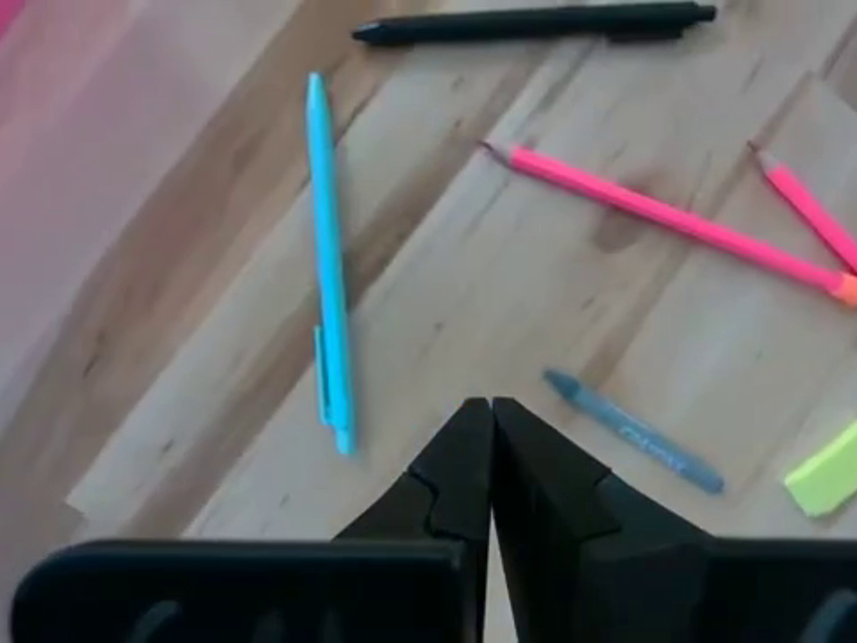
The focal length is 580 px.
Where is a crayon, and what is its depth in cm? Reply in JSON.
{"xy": [638, 434], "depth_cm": 23.6}
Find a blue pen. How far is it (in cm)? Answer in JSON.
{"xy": [327, 259], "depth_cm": 22.4}
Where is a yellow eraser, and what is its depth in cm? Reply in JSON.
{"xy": [845, 463], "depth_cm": 24.5}
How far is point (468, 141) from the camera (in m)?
0.230
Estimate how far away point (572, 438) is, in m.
0.238
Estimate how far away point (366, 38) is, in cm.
22.2
